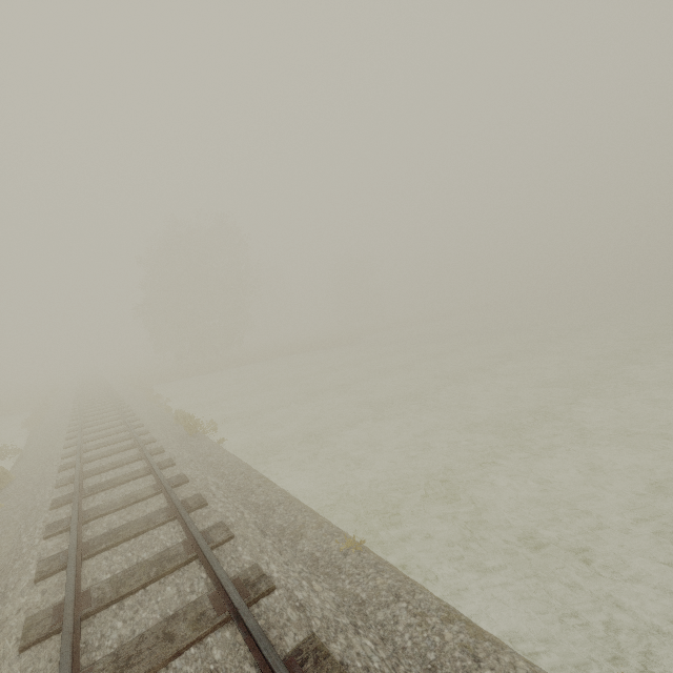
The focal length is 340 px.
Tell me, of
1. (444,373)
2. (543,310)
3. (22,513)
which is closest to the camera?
(22,513)

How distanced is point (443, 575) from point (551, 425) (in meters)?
7.20

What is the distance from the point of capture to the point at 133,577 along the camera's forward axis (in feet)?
15.2

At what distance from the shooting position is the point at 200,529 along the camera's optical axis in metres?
5.64

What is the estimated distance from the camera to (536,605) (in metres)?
4.78

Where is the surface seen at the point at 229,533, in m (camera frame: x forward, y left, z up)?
(5.29, 1.68, -3.10)

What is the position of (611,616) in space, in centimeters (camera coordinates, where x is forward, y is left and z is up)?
(446, -364, -371)

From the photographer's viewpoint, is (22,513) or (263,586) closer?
(263,586)

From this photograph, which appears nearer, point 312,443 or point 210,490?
point 210,490

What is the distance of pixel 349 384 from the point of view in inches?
818

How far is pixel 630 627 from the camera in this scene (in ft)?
14.1

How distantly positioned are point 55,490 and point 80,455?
6.16ft

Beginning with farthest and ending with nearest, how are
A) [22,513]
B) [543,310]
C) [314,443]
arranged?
[543,310]
[314,443]
[22,513]

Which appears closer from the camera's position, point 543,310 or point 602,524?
point 602,524

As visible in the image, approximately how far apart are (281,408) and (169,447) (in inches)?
310

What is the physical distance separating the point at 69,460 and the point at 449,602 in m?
11.3

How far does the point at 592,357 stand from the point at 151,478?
2033 cm

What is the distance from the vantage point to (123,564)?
5051 mm

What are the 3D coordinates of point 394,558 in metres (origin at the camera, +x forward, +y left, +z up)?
(6.07, -1.05, -4.01)

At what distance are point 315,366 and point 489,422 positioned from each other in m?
18.3
